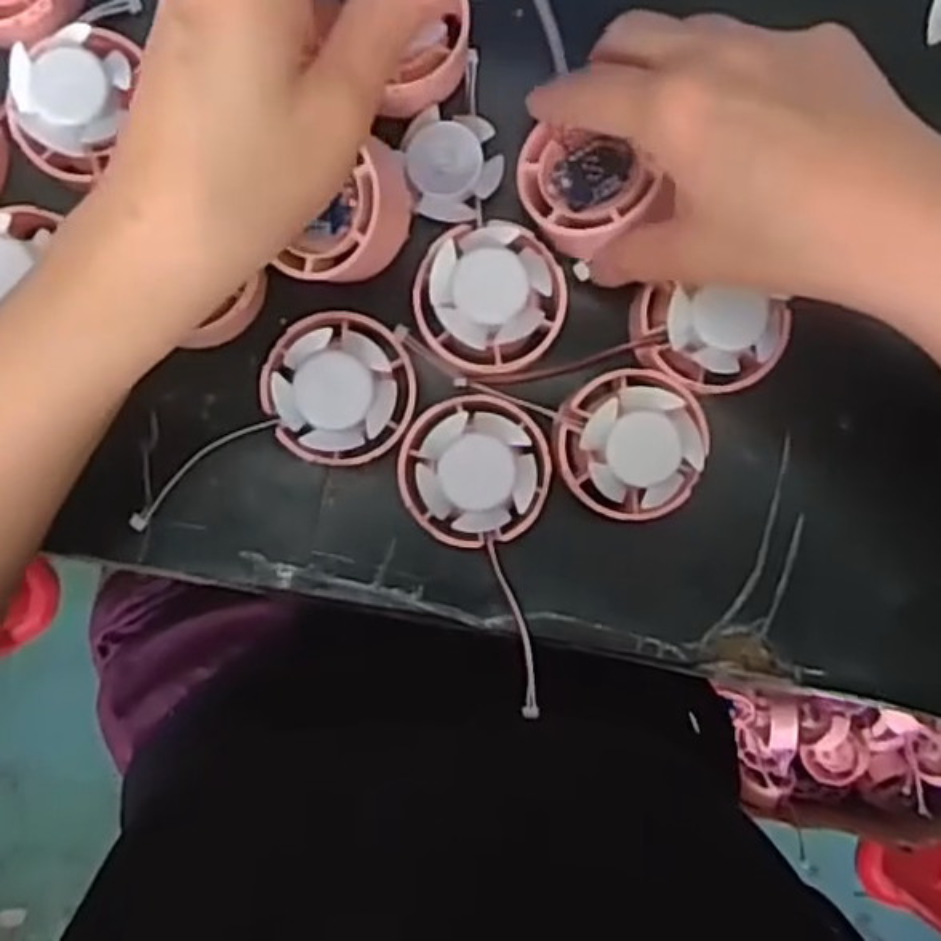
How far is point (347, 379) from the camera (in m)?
0.337
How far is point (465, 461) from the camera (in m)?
0.338
